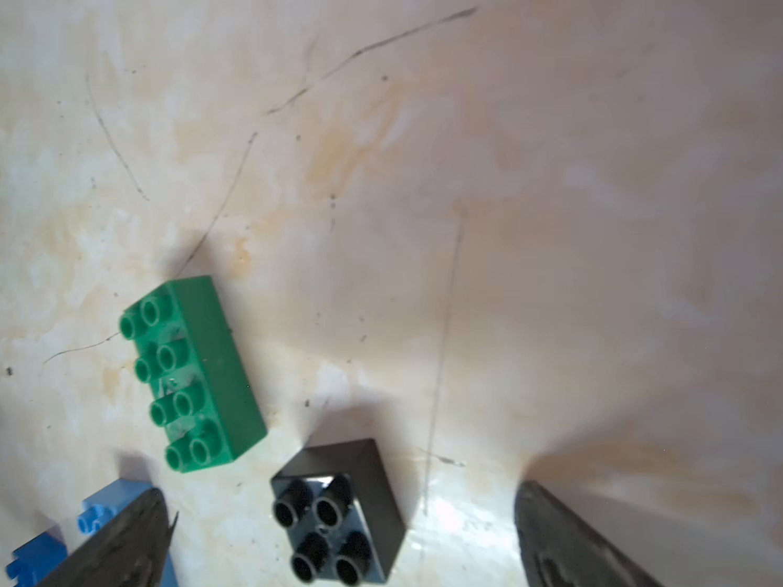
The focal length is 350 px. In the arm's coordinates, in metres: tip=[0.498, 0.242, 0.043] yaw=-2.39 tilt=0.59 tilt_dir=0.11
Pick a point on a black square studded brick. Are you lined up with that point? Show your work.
Black square studded brick: pixel (340, 524)
Going straight down, the gripper lands at: (351, 496)
Error right in the picture ≈ -0.002 m
Error up in the picture ≈ -0.006 m
Picture right, in the arm's axes = (cos(yaw), sin(yaw)) = (cos(-2.39), sin(-2.39)) = (-0.731, -0.683)
Picture up, in the arm's axes = (-sin(yaw), cos(yaw)) = (0.683, -0.731)
Move = error right × picture right + error up × picture up = -0.002 × (-0.731, -0.683) + (-0.006) × (0.683, -0.731) = (-0.003, 0.006) m
New position = tip + move = (0.498, 0.242) + (-0.003, 0.006) = (0.495, 0.248) m
Distance to move = √((-0.003)² + 0.006²) = 0.007 m
Lined up (within 0.02 m)? 0.007 < 0.02, so yes
